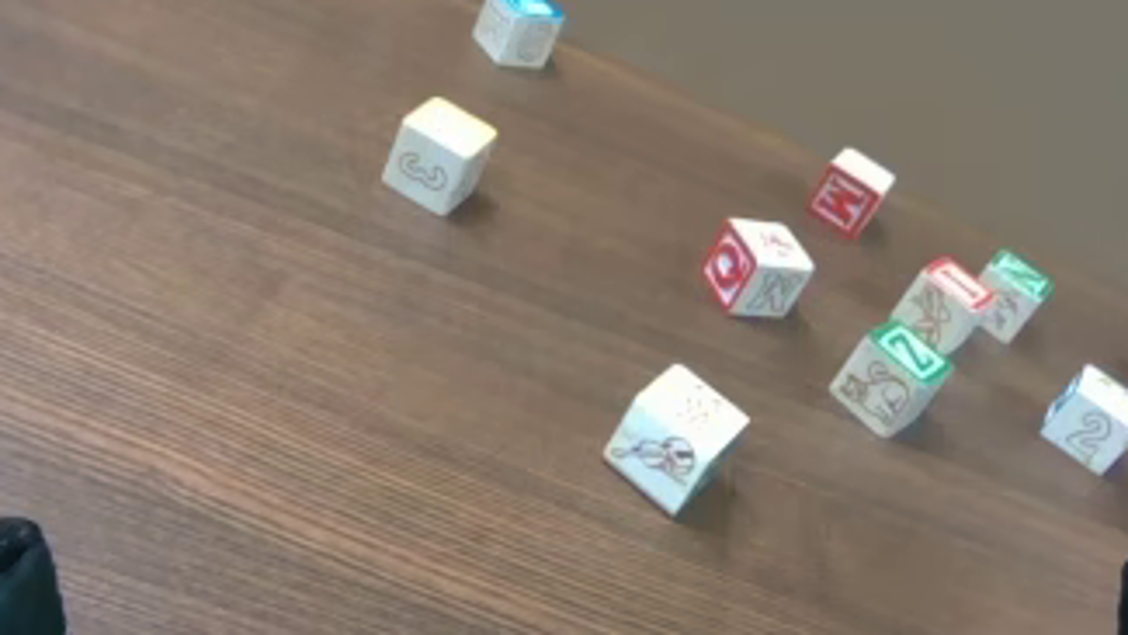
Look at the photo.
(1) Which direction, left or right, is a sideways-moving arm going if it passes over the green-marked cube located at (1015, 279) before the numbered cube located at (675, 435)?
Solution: left
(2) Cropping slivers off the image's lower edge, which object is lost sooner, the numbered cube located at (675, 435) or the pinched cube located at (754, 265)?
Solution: the numbered cube
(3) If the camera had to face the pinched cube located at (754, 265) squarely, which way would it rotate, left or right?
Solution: right
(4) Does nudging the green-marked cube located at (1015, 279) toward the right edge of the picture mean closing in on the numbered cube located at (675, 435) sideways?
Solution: no
